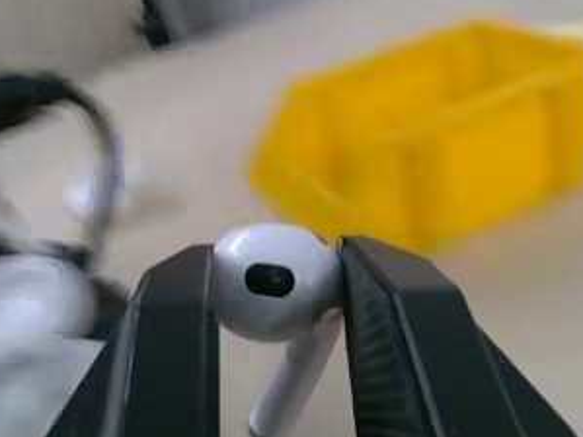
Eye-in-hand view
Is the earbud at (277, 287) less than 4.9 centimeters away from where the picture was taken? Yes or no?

no

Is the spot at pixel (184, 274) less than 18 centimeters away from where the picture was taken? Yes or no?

yes

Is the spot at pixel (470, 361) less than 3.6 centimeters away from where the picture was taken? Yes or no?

no

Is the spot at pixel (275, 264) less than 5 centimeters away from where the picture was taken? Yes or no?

no

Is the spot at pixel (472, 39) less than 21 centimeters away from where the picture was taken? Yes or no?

no

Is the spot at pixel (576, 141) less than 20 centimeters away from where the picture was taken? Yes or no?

no

